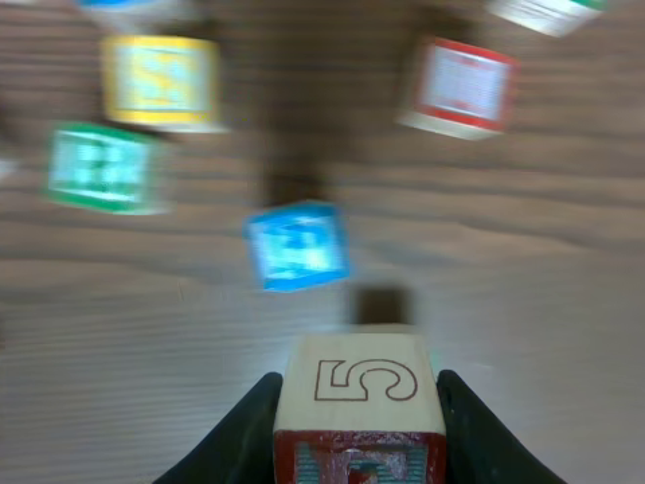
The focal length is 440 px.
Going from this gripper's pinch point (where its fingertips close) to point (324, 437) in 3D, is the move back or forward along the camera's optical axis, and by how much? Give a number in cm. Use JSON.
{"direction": "back", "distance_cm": 2.3}

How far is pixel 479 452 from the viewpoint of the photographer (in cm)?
6.1

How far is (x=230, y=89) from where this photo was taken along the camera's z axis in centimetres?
19.1

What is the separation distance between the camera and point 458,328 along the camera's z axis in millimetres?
206

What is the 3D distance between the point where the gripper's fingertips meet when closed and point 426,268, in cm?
11.8

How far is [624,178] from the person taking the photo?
0.20 metres

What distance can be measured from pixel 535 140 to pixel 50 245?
0.22 meters

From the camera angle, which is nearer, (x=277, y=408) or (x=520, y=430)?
(x=277, y=408)

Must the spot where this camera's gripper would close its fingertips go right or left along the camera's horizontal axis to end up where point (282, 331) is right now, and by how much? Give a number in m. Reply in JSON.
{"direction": "left", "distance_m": 0.024}

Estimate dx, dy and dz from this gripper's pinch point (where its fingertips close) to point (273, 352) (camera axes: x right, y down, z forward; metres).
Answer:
(-0.028, 0.018, 0.110)

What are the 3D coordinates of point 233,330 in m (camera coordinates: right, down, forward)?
(-0.041, 0.040, 0.204)

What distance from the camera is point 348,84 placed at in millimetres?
192

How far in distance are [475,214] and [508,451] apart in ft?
0.50

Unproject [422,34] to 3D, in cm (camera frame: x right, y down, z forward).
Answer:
(4.4, -9.2, 19.0)

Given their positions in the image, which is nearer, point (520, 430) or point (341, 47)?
point (341, 47)

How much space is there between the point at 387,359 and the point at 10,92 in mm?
194

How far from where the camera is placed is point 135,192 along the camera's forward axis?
166mm

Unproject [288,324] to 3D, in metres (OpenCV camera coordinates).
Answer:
(-0.015, 0.038, 0.204)

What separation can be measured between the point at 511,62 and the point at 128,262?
0.636ft

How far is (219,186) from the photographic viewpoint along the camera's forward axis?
19.6 cm

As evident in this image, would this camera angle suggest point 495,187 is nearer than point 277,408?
No

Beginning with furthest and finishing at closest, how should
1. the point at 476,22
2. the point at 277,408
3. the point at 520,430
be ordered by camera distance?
the point at 520,430 → the point at 476,22 → the point at 277,408

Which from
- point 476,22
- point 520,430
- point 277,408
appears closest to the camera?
point 277,408

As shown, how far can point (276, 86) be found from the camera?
0.627 ft

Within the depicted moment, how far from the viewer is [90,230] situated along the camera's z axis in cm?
19.7

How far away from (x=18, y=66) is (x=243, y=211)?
109mm

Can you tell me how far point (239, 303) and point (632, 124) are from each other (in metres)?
0.20
